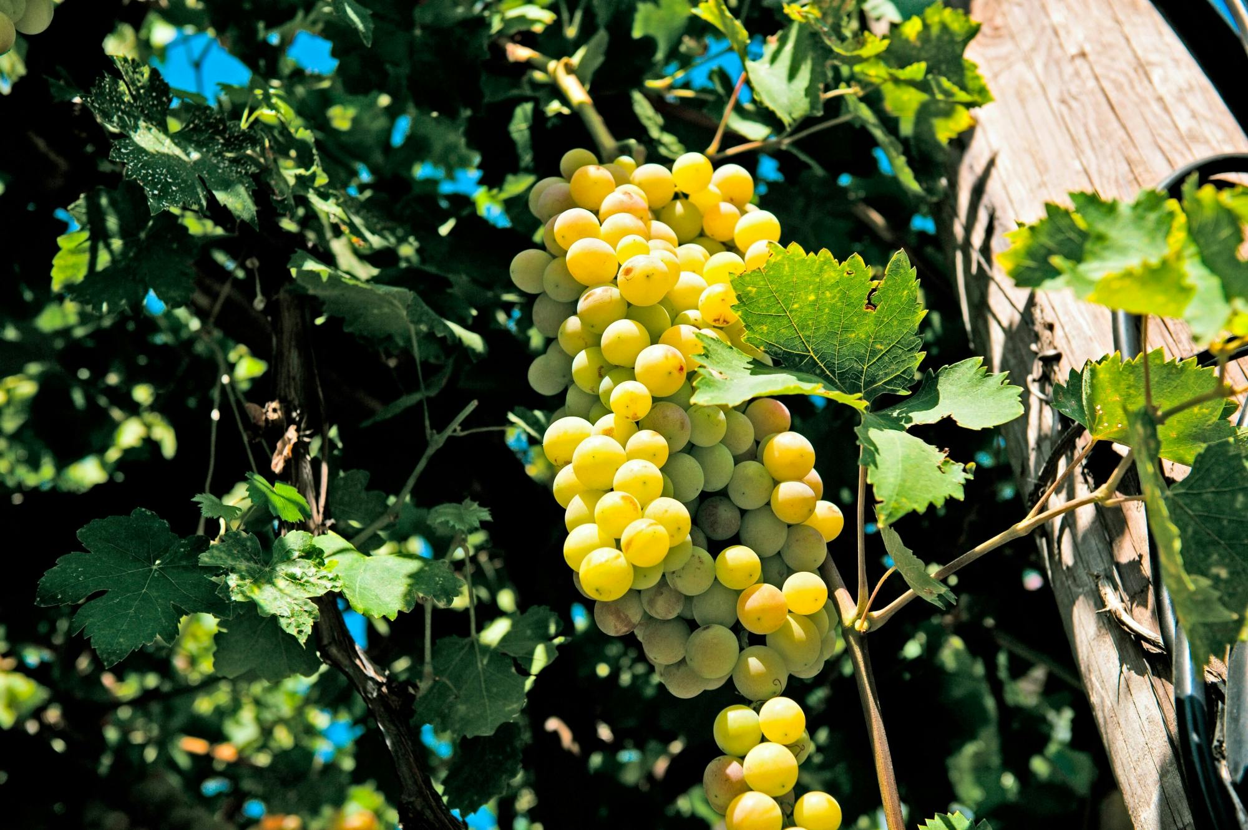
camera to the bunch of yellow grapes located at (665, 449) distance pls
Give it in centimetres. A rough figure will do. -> 54 centimetres.
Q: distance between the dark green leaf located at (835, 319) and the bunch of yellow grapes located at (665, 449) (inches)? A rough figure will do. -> I get 3 inches.
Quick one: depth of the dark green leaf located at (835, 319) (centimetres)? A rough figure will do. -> It's roughly 51 centimetres from the lens.
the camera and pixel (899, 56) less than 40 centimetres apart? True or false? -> False
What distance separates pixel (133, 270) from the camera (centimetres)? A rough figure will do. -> It's roughly 68 centimetres from the lens.
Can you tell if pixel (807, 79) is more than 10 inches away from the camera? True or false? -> True
